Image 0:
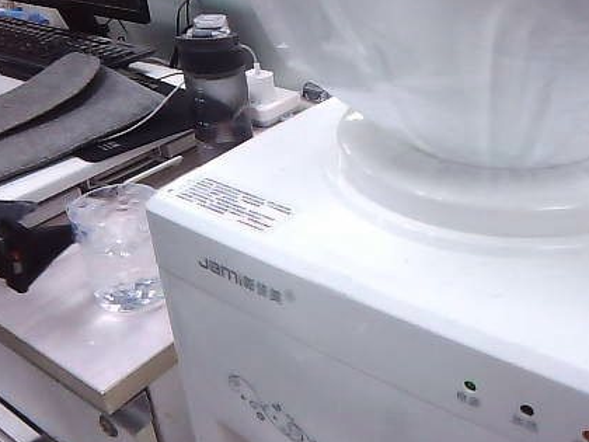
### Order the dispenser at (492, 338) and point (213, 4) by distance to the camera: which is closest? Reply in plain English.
Depth-wise, of the dispenser at (492, 338) and point (213, 4), the nearer is the dispenser at (492, 338).

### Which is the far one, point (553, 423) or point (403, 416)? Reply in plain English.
Measured from the camera, the farther of point (553, 423) and point (403, 416) is point (403, 416).

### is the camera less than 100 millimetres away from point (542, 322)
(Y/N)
N

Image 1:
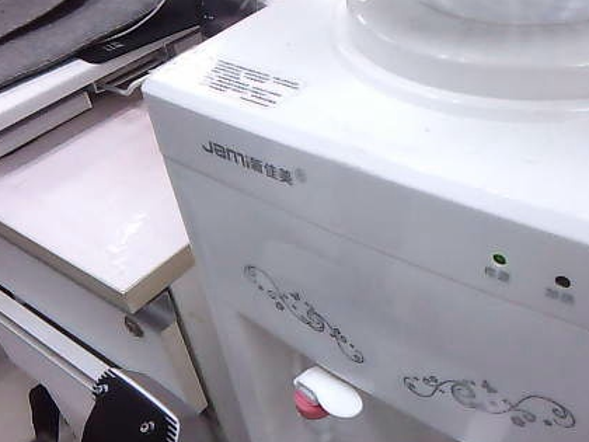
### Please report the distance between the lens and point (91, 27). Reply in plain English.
The z-distance from the camera to point (91, 27) is 755 millimetres.

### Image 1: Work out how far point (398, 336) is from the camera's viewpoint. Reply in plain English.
The scene depth at point (398, 336) is 301 millimetres.

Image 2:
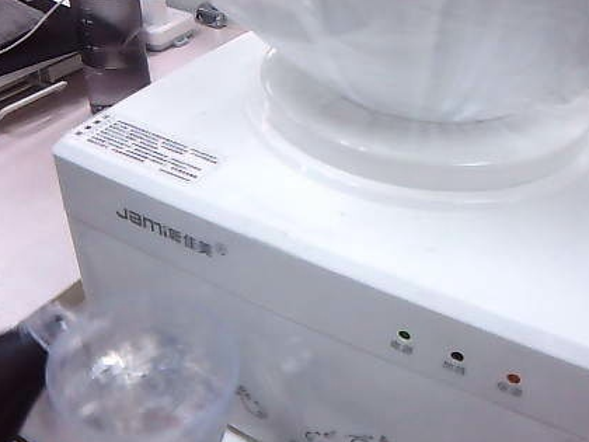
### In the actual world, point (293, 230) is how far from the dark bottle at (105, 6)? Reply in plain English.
A straight line from point (293, 230) to the dark bottle at (105, 6) would be 482 millimetres long.

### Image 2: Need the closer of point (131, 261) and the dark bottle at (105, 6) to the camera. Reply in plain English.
Of point (131, 261) and the dark bottle at (105, 6), the camera is closer to point (131, 261).

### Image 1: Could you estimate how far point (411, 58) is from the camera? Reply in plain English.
Point (411, 58) sits 288 millimetres from the camera.

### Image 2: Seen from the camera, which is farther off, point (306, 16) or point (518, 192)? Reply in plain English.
Seen from the camera, of point (306, 16) and point (518, 192) the further one is point (518, 192).

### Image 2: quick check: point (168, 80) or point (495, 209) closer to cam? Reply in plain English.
Between point (168, 80) and point (495, 209), the one closer to the camera is point (495, 209).

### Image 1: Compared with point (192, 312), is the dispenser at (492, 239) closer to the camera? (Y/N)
Y

